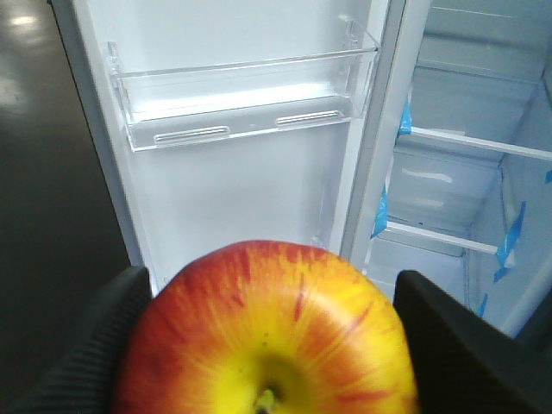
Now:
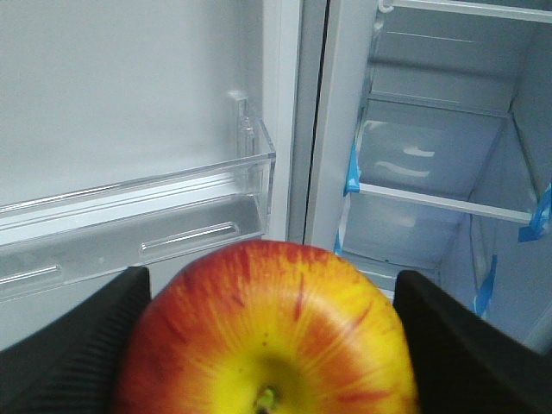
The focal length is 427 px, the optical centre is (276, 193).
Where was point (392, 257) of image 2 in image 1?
[426, 220]
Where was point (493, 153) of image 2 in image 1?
[526, 118]
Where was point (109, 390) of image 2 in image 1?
on the gripper
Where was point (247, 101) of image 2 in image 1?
[354, 21]
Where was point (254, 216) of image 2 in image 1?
[351, 108]
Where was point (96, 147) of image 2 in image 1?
[247, 49]
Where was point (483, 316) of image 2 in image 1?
[511, 252]
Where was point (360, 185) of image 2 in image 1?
[412, 128]
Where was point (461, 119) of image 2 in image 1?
[498, 86]
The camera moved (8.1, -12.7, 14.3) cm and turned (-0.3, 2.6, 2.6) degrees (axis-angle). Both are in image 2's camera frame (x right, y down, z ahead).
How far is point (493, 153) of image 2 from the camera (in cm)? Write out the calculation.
Same point in image 1: (526, 118)
Lens distortion: small
With the camera's turn undone = (526, 118) rotated by (0.3, -2.6, -2.6) degrees = (497, 107)
Parallax in y = 107 - 153 = -46 px
Pixels from centre = 107 - 193 = -86 px
Depth = (focal length · move down - pixels from centre · move ahead) / parallax = (427 · (-12.7) - (-86) · 14.3) / (-46) = (-5422.9 - (-1229.8)) / (-46) = -4193.1 / (-46) = 91.2 cm
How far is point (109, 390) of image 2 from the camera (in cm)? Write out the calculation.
Same point in image 1: it moves with the camera, so can't triangulate
Depth by eye ≈ 9.2 cm
